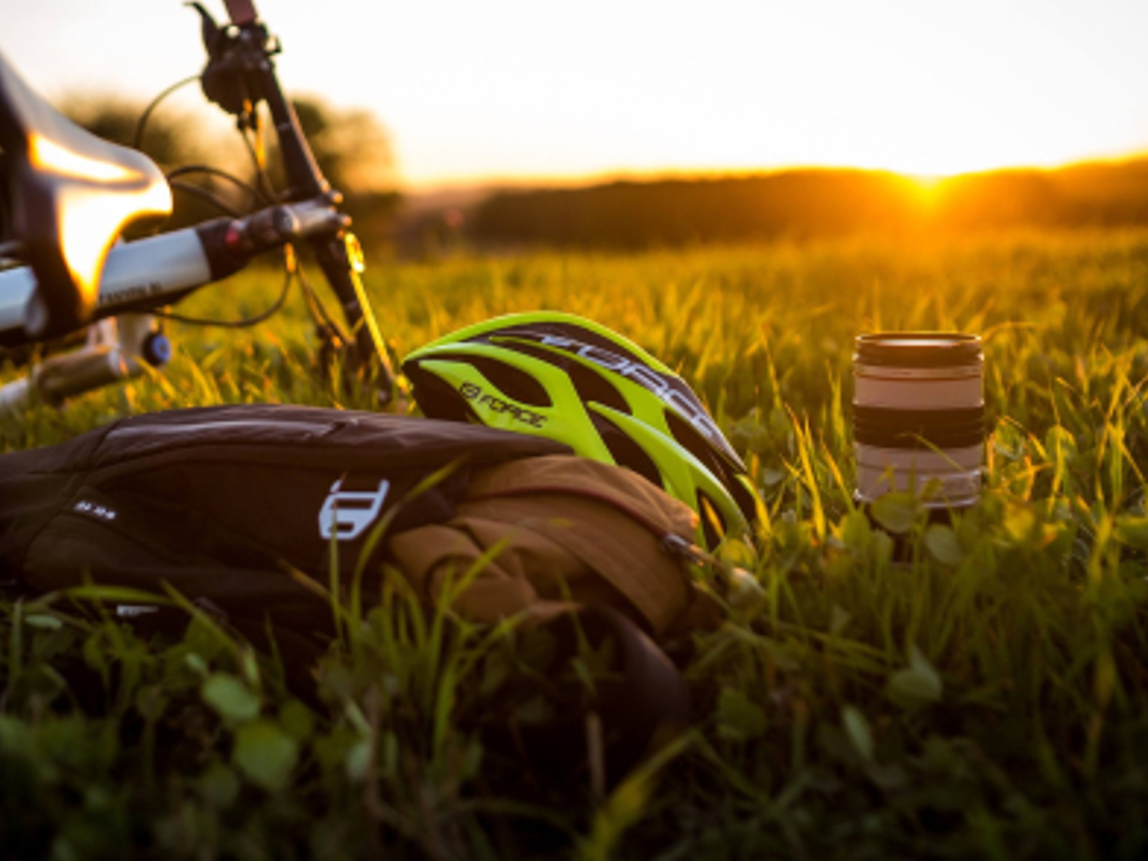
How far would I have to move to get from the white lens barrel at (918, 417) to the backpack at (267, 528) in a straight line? 0.431 m or so.
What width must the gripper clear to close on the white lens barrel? I'd put it at 0.087 m.
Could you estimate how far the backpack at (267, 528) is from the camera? The backpack at (267, 528) sits about 0.650 m away.
